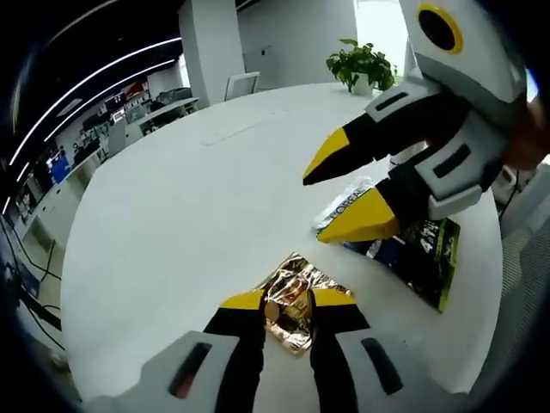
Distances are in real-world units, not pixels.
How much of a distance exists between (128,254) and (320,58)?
2.96 metres

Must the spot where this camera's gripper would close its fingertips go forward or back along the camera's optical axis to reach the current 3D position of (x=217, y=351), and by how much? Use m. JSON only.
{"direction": "back", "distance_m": 0.079}

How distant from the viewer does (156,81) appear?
383.8cm

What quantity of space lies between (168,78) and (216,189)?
21.897 ft

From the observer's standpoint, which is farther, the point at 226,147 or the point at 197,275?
the point at 226,147

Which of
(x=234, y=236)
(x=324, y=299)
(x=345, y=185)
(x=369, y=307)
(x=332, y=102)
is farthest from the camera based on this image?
(x=332, y=102)

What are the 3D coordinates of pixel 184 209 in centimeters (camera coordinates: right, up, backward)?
(-12.6, -0.5, -21.8)

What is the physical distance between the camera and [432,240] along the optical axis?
13.5 cm

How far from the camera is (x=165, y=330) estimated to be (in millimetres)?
105

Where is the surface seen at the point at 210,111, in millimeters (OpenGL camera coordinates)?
(-322, 438, -722)

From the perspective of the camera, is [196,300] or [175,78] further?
[175,78]

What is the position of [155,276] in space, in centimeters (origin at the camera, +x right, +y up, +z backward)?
(-12.8, -7.3, -14.6)

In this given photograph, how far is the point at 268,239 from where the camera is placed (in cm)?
17.1

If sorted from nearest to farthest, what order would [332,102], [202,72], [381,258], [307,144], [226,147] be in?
[381,258]
[307,144]
[226,147]
[332,102]
[202,72]

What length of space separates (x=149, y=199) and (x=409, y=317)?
14.62 inches

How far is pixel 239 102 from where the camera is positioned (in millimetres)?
766

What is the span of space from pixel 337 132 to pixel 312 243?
0.10 m

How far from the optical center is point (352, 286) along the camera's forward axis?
0.417 ft

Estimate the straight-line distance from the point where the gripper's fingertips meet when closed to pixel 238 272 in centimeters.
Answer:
4.2

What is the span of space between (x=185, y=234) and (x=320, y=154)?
0.17 meters

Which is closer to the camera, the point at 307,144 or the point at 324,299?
the point at 324,299

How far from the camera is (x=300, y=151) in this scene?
0.29 metres

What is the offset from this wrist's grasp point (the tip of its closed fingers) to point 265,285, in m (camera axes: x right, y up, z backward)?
(-0.009, -0.014, -0.013)

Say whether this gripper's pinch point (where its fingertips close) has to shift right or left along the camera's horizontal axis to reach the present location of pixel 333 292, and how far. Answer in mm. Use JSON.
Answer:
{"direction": "right", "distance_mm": 33}

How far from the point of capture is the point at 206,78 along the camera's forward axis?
6.530ft

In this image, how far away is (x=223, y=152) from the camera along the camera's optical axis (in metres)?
0.33

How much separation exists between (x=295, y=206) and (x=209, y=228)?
98mm
